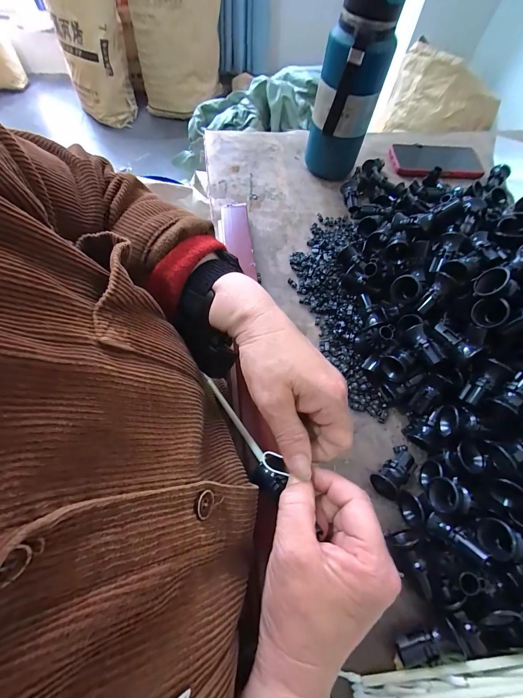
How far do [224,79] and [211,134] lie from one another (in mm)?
1960

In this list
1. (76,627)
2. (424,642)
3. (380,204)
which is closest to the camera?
(76,627)

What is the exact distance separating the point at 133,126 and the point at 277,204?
1.660 meters

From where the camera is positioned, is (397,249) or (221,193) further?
(221,193)

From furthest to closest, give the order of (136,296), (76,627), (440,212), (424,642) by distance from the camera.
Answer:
(440,212) → (424,642) → (136,296) → (76,627)

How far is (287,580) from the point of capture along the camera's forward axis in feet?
0.548

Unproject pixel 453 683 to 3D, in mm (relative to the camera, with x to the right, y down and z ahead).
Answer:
(144, 250, 224)

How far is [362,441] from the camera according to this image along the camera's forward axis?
32.1 centimetres

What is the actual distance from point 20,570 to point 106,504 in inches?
1.32

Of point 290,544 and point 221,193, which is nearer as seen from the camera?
point 290,544

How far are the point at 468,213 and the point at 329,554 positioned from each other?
1.275 ft

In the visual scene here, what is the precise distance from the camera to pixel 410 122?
0.909 meters

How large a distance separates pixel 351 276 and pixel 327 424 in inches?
9.06

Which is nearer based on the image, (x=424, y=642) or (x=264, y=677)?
(x=264, y=677)

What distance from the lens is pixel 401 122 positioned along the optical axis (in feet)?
3.024

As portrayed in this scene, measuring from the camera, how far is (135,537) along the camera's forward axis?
0.133 m

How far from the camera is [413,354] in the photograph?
31.7cm

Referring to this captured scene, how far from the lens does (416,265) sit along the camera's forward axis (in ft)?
1.158

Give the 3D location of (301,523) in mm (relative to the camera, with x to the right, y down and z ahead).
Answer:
(24, 105, 180)

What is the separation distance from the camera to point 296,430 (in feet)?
0.669

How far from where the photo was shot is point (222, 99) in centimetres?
121.0

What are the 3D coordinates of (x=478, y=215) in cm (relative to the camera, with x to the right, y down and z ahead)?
(25.4, -15.6, 34.9)

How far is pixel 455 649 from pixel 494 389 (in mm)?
211
